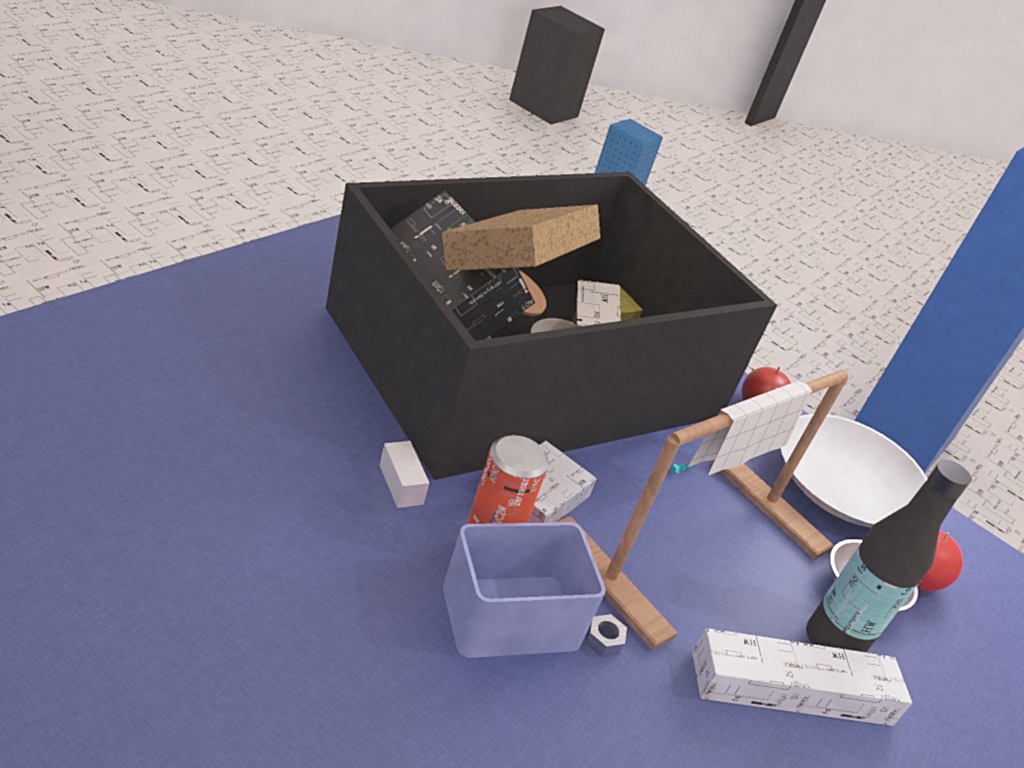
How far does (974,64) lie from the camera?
12.897 ft

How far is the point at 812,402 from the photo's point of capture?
2434 mm

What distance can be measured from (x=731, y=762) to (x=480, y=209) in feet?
2.23

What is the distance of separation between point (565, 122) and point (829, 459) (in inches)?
95.47

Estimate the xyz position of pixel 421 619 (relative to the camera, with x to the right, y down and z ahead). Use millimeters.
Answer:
(-79, 207, 875)

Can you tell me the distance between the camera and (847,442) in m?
1.22

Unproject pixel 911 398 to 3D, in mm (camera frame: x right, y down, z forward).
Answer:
(882, 32, 2200)

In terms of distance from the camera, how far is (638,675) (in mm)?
886

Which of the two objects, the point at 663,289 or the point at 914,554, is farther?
the point at 663,289

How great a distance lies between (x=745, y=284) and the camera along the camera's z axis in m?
1.14

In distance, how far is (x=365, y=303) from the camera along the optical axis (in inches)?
43.12

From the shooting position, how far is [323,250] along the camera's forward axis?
4.240ft

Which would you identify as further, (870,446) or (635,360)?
(870,446)

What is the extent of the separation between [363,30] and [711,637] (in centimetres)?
307.7

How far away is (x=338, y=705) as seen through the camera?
79.0cm

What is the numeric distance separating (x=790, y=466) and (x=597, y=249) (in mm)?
435

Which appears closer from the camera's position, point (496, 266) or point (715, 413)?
point (496, 266)
